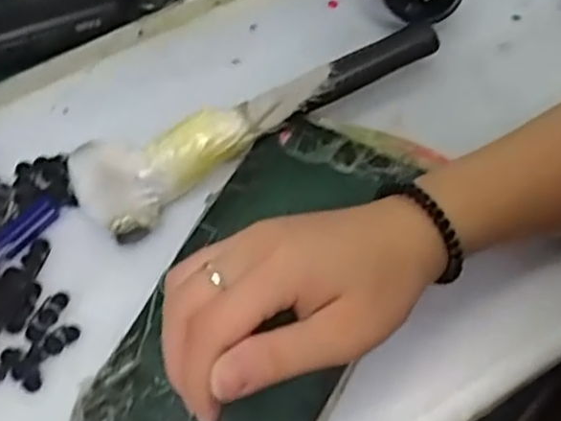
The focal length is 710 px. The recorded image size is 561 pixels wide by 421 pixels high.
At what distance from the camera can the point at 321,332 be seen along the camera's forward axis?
11.03 inches

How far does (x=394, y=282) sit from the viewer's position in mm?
289

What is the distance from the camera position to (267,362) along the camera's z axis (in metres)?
0.273

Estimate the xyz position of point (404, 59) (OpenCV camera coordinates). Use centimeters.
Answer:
(7.4, -8.9, 41.1)

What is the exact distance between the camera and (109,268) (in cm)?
40.8

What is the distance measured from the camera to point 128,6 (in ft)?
1.675

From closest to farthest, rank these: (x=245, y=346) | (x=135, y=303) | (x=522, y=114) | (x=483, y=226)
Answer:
(x=245, y=346)
(x=483, y=226)
(x=135, y=303)
(x=522, y=114)

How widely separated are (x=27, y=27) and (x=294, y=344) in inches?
12.51

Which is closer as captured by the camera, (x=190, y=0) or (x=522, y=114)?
(x=522, y=114)

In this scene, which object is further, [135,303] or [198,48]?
[198,48]

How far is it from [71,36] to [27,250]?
0.167m

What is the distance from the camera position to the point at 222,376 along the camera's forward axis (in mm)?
266

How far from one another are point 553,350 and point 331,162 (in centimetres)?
15.3

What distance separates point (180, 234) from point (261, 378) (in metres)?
0.152

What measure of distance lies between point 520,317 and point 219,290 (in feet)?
0.544

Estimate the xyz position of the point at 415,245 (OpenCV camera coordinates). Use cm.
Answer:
(5.7, 1.4, 29.7)

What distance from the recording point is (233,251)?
11.86 inches

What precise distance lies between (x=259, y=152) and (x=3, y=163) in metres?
0.165

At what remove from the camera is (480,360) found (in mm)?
362

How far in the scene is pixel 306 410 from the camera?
339mm

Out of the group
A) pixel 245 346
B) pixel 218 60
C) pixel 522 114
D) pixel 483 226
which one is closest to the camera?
pixel 245 346

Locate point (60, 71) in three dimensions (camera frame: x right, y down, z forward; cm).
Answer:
(-15.3, -9.8, 49.8)

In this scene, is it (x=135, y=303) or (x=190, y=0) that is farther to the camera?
(x=190, y=0)
